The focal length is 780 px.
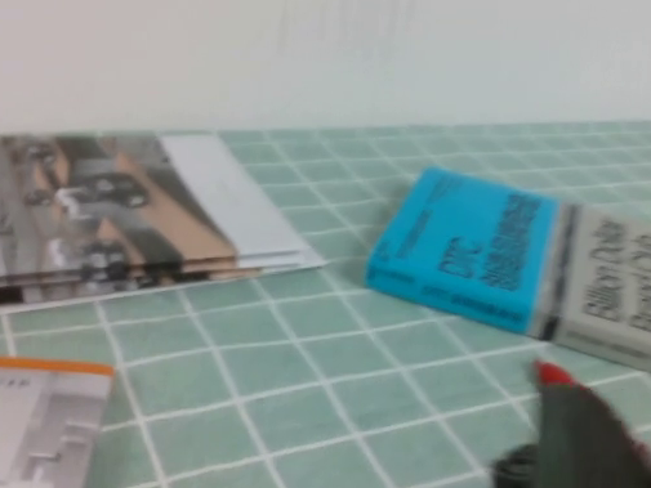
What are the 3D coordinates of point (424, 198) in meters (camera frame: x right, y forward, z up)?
(0.078, 0.615, 0.036)

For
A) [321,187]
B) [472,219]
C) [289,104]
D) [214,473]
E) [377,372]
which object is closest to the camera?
[214,473]

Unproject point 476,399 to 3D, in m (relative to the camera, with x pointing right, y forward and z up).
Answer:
(0.084, 0.431, -0.087)

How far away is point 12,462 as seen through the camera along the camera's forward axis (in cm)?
32.7

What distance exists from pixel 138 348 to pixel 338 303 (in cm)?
13.1

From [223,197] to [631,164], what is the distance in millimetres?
460

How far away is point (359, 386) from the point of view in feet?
1.401

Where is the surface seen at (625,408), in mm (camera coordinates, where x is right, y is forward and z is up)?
(39, 100, -21)

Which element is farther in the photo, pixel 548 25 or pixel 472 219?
pixel 548 25

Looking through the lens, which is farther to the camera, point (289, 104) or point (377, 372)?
point (289, 104)

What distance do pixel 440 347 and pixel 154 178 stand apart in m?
0.274

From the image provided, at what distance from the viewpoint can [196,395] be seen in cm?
40.4

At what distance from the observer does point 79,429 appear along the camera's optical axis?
0.349 metres

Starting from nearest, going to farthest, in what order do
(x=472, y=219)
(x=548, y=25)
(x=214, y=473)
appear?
(x=214, y=473), (x=472, y=219), (x=548, y=25)

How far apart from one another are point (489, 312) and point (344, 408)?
0.137 metres

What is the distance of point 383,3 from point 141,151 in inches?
10.84

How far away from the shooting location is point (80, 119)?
0.693 meters

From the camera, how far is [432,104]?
0.842m

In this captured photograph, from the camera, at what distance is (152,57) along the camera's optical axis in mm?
694

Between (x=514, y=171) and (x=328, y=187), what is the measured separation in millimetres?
206

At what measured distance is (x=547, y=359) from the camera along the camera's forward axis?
0.473 meters

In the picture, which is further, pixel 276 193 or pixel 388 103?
pixel 388 103

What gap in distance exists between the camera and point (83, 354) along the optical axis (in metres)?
0.423
